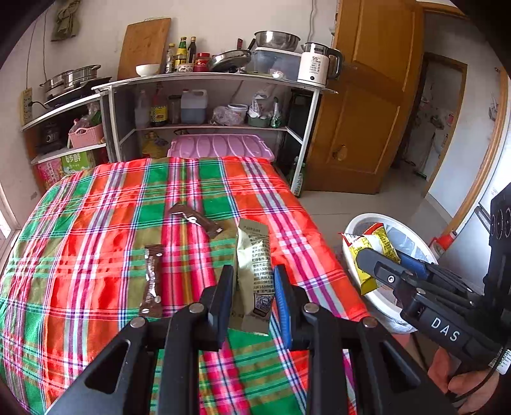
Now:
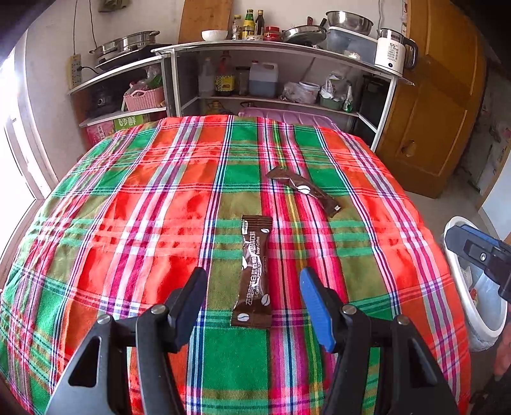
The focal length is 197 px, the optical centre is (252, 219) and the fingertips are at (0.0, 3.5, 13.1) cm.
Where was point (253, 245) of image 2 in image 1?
[151, 265]
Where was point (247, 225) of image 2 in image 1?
[148, 252]
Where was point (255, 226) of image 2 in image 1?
[153, 252]
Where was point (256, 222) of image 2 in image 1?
[154, 250]
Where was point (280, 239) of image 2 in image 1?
[171, 260]
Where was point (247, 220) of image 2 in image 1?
[148, 248]
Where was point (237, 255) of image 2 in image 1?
[143, 272]
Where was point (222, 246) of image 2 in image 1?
[134, 268]
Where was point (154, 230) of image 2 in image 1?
[94, 261]
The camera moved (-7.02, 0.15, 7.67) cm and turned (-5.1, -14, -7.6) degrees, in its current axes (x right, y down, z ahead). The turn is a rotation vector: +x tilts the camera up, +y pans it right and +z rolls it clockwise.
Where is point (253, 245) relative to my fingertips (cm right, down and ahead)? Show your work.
Match in image 1: (151, 265)
Lens distortion: too large to triangulate
Depth by eye ≈ 15.1 cm
Right of the camera = (x - centre x) · depth / focal length = (253 - 252) · 15.1 / 197 = 0.1 cm
Down from the camera = (y - centre y) · depth / focal length = (245 - 219) · 15.1 / 197 = 2.0 cm
Offset = (right, down, depth) - fingertips = (0.1, 2.0, 15.1) - (0.0, 3.5, 13.1) = (0.1, -1.5, 2.0) cm
Between the fingers? no
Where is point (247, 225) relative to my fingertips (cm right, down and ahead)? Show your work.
Match in image 1: (148, 252)
Lens distortion: too large to triangulate
Depth by eye ≈ 16.7 cm
Right of the camera = (x - centre x) · depth / focal length = (247 - 252) · 16.7 / 197 = -0.4 cm
Down from the camera = (y - centre y) · depth / focal length = (225 - 219) · 16.7 / 197 = 0.5 cm
Offset = (right, down, depth) - fingertips = (-0.4, 0.5, 16.7) - (0.0, 3.5, 13.1) = (-0.4, -3.0, 3.6) cm
Between the fingers? no
